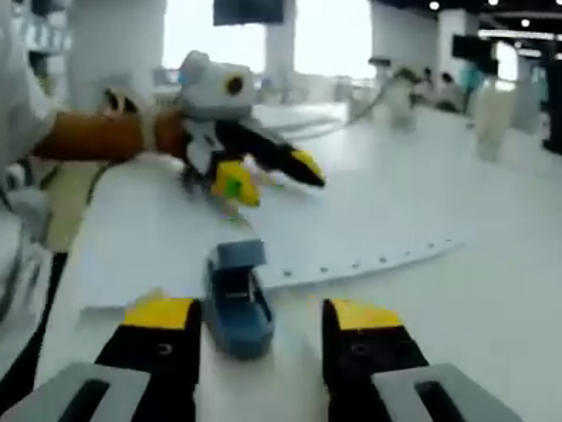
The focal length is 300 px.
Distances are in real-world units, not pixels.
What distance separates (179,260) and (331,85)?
4905 millimetres

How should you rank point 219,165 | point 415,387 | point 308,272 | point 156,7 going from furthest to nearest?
point 156,7
point 219,165
point 308,272
point 415,387

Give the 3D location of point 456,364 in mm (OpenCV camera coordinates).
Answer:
(90, 82, 121)

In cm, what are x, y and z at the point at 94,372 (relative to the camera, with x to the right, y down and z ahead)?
(-4.2, 4.1, 5.4)

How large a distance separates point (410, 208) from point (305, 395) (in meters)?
0.225

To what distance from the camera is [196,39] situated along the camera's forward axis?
12.733 feet

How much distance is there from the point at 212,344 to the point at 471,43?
461.8 centimetres

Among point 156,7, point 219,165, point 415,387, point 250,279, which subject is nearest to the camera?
point 415,387

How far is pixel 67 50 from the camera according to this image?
8.166 feet

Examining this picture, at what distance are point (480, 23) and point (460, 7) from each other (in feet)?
1.687

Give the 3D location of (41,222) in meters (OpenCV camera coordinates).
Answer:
(-0.454, 0.043, 0.447)

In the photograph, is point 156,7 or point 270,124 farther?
point 156,7

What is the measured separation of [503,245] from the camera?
0.214 meters

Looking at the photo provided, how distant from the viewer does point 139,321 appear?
0.083m

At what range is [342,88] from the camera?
4578 millimetres

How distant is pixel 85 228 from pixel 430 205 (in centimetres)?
33.9

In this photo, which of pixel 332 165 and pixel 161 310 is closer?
pixel 161 310

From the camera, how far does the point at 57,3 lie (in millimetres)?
1931

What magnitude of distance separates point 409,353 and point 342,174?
32.1 centimetres

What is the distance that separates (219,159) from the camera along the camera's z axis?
0.266m

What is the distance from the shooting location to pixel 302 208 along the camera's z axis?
11.41 inches

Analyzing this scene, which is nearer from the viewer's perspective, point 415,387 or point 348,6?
point 415,387

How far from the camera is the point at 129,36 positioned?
350.9 cm
